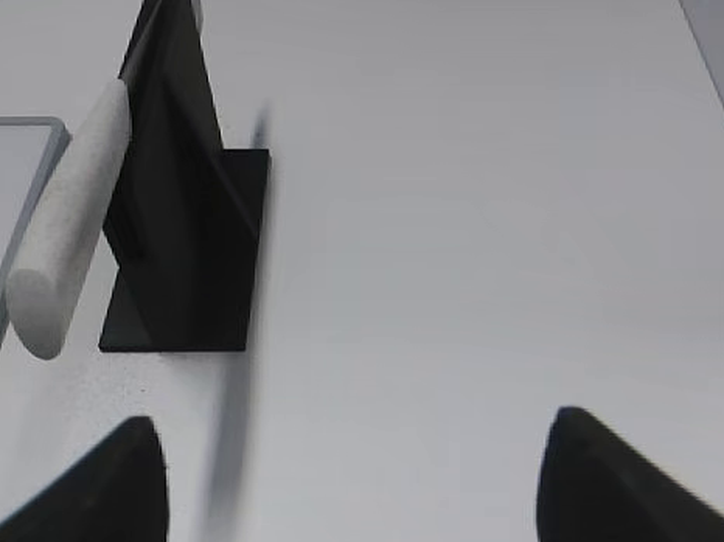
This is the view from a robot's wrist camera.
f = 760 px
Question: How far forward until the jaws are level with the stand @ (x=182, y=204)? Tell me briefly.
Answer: 0.279 metres more.

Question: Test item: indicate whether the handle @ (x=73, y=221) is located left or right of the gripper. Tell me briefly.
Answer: Going by the photo, left.

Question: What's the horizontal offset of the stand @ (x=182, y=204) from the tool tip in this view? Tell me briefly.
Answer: Looks like 0.083 metres to the left.

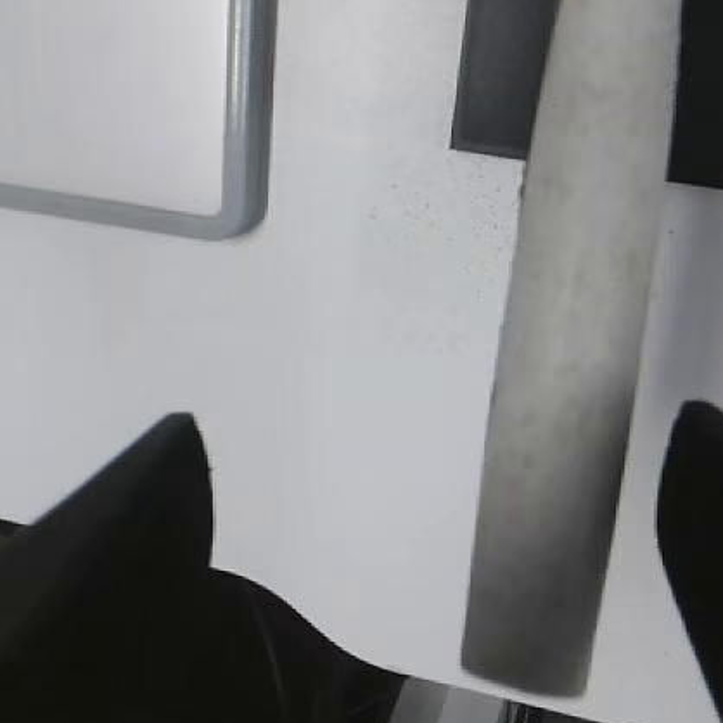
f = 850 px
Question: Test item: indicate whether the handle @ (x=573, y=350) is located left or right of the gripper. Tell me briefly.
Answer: Going by the photo, right.

